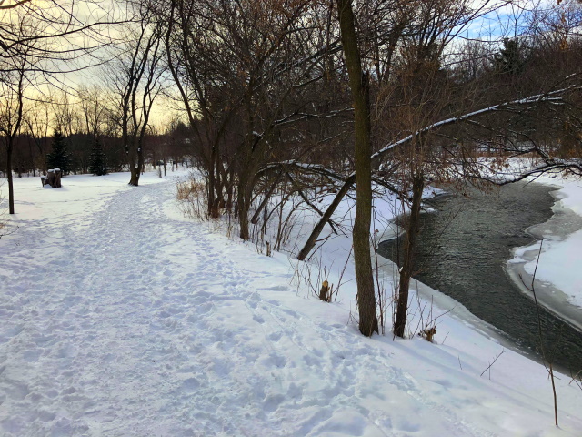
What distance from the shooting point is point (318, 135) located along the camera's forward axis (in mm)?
9531

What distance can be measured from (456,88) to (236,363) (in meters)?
6.04

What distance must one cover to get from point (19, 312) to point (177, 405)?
8.10ft

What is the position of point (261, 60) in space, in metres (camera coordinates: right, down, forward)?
(-0.56, -2.97, 6.77)

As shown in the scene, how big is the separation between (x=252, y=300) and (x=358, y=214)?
172 cm

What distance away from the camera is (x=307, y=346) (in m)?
3.22

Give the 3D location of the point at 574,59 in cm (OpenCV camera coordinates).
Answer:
(571, -320, 725)

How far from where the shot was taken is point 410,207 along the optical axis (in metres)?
3.75

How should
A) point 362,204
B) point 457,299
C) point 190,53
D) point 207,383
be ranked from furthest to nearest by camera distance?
point 190,53
point 457,299
point 362,204
point 207,383

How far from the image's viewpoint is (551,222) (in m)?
13.3

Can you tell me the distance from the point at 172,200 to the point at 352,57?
1386 centimetres

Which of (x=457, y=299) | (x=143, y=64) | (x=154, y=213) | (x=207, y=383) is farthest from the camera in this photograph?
(x=143, y=64)

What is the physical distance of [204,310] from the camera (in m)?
3.96

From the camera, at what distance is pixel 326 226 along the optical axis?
1255 centimetres

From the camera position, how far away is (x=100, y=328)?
3504 mm

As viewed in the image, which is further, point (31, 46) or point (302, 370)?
point (31, 46)

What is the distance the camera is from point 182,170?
48.0 metres

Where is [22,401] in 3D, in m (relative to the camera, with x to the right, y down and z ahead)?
(-1.79, 1.22, 2.39)

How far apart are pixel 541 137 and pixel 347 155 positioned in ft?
12.8

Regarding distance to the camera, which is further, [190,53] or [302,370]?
[190,53]

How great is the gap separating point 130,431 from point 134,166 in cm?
2541

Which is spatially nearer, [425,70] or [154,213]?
[425,70]

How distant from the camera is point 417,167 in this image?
3.61 metres
